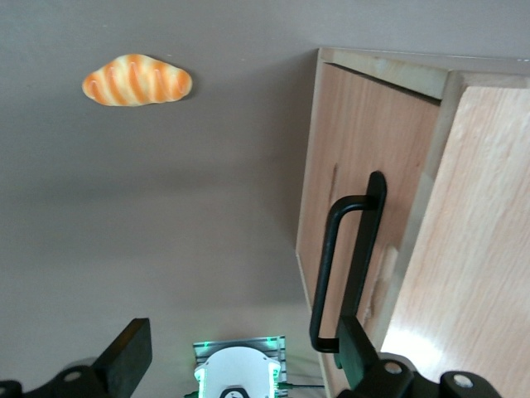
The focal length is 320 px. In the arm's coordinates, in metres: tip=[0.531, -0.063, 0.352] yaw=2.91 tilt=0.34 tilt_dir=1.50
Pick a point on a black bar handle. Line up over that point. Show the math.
Black bar handle: at (326, 265)
Where the gripper would land: (243, 124)
Error right in the image ≈ 0.065 m
Error up in the image ≈ -0.045 m
Image right, in the arm's axes = (cos(yaw), sin(yaw)) = (cos(2.91), sin(2.91)) = (-0.973, 0.230)
Image up, in the arm's axes = (-sin(yaw), cos(yaw)) = (-0.230, -0.973)
Move = error right · image right + error up · image up = 0.065 · (-0.973, 0.230) + (-0.045) · (-0.230, -0.973) = (-0.053, 0.059) m
New position = tip + move = (0.531, -0.063) + (-0.053, 0.059) = (0.478, -0.004) m
Length of the move = √((-0.053)² + 0.059²) = 0.079 m
Lined up before moving (within 0.02 m)? 0.079 ≥ 0.02, so no
